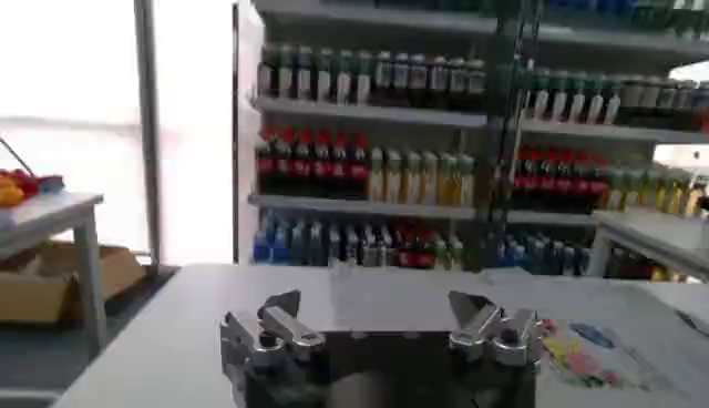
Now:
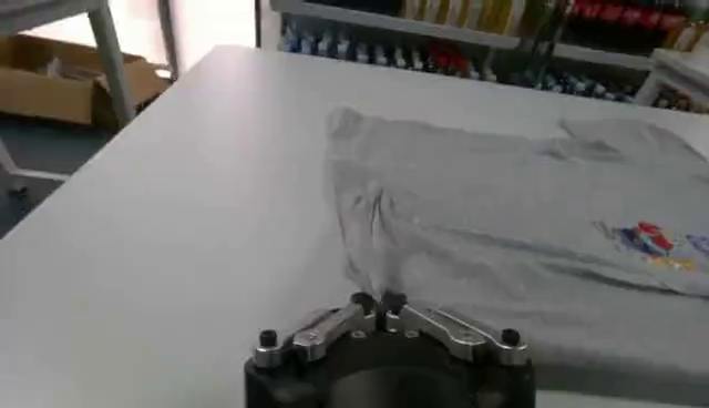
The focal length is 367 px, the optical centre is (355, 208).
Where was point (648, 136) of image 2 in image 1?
[613, 318]
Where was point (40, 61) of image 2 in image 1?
[23, 260]
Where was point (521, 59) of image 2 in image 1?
[481, 225]
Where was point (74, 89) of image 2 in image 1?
[50, 287]
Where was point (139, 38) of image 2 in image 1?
[124, 230]
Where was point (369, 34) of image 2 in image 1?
[340, 216]
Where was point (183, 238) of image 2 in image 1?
out of view
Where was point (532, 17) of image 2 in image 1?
[481, 192]
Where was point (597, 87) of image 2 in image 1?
[555, 244]
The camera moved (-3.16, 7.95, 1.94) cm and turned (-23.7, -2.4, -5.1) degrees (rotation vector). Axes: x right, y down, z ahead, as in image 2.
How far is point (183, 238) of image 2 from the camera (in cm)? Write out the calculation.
In image 1: out of view, so can't triangulate
Depth by eye: about 27.4 cm
